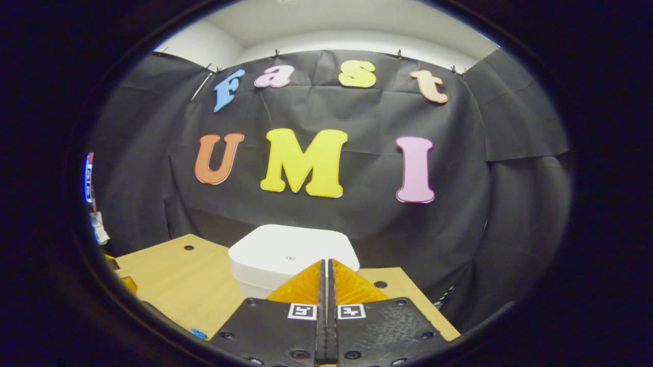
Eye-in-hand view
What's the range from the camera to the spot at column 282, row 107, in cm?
65.1 cm or so.

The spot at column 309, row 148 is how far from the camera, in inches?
Approximately 25.0 in.

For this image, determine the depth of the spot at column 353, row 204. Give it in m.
Looks like 0.615 m.

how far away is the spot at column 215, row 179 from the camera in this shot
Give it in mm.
Close to 661 mm.

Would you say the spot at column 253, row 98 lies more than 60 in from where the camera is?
no

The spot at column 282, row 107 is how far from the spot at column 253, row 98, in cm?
Somewhere around 20.7 cm.

